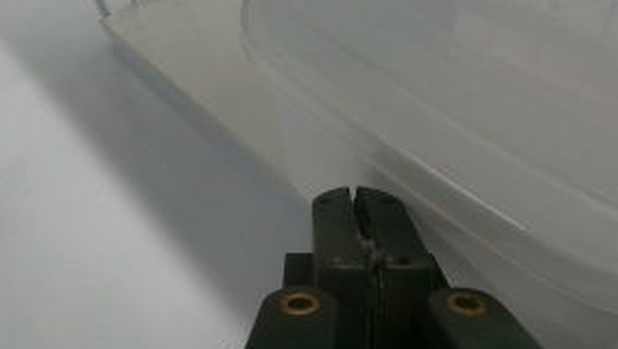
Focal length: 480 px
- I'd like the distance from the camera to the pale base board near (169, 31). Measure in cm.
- 22.7 cm
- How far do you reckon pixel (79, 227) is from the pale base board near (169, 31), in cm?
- 10.1 cm
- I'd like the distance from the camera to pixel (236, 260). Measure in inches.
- 6.5 in
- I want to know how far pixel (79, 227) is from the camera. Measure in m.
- 0.180 m
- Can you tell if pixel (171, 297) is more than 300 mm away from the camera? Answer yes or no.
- no
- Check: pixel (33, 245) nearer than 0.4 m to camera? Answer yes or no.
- yes
